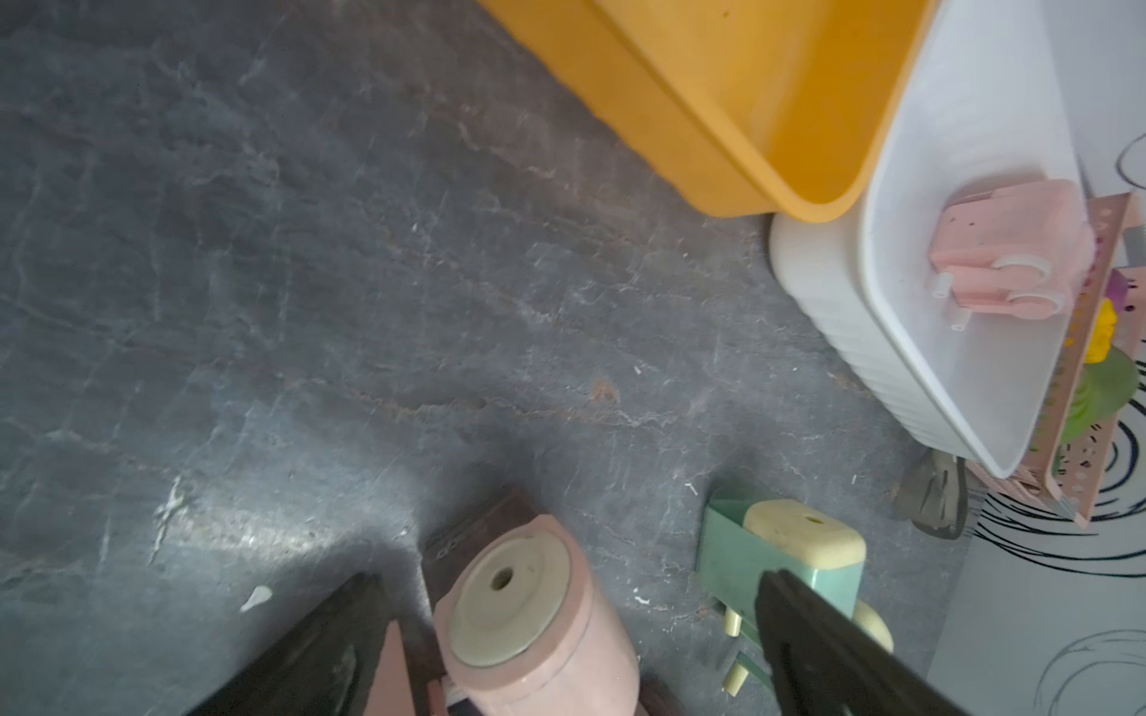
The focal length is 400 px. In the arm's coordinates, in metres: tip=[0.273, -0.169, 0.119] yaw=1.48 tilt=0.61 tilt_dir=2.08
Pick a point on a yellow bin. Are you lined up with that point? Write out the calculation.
Yellow bin: at (749, 93)
Going straight down, the gripper lands at: (452, 448)
Error right in the picture ≈ 0.186 m
Error up in the picture ≈ 0.183 m
Picture right, in the arm's axes = (cos(yaw), sin(yaw)) = (cos(1.48), sin(1.48)) = (0.091, 0.996)
Picture up, in the arm's axes = (-sin(yaw), cos(yaw)) = (-0.996, 0.091)
Move = error right × picture right + error up × picture up = 0.186 × (0.091, 0.996) + 0.183 × (-0.996, 0.091) = (-0.165, 0.202) m
Target = tip + move = (0.273, -0.169) + (-0.165, 0.202) = (0.108, 0.033) m
Length of the move = √((-0.165)² + 0.202²) = 0.261 m
Lined up (within 0.02 m)? 0.261 ≥ 0.02, so no
